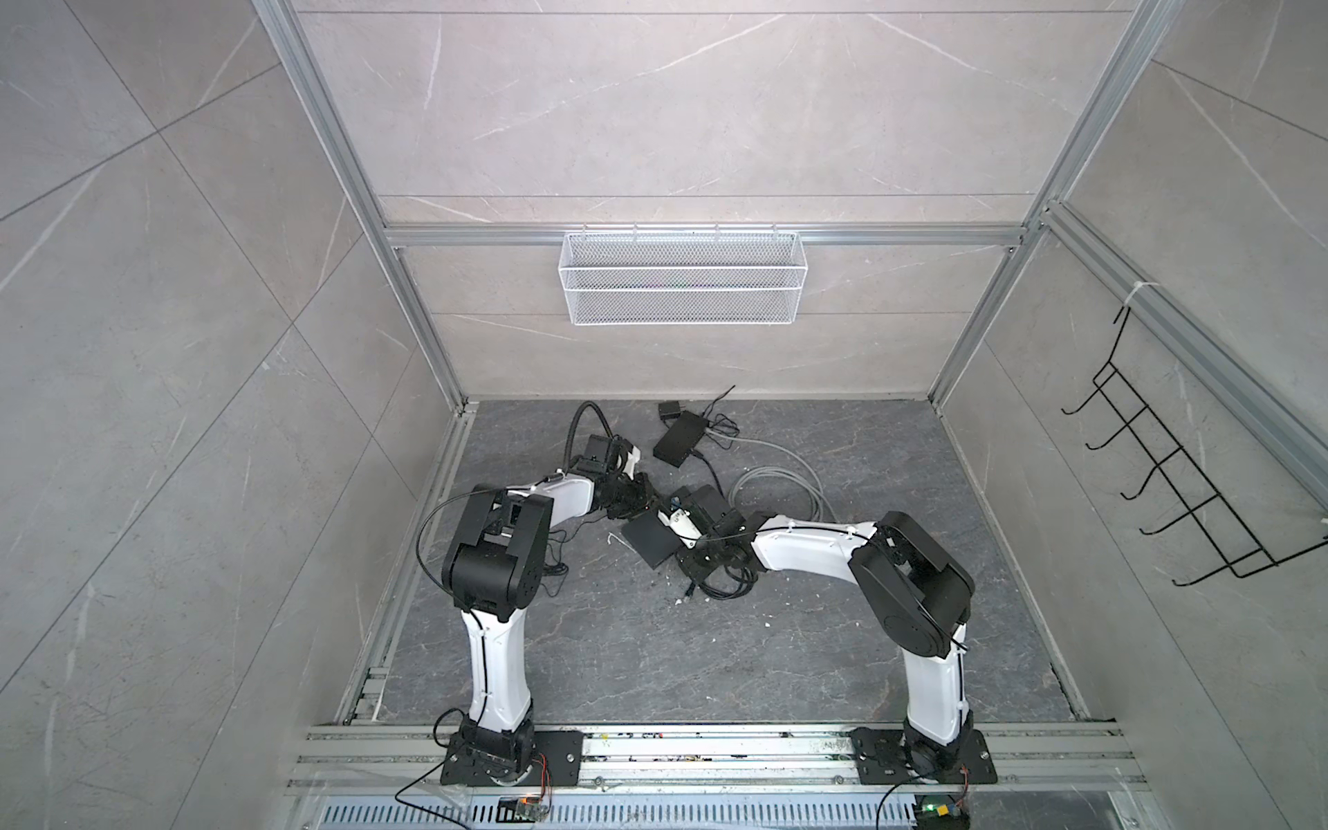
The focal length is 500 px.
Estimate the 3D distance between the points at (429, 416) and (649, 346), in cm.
54.0
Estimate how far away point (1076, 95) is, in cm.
79.1
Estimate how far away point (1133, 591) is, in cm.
75.7
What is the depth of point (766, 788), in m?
0.729
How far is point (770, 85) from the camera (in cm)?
77.0
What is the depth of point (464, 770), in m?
0.737
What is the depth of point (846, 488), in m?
1.069
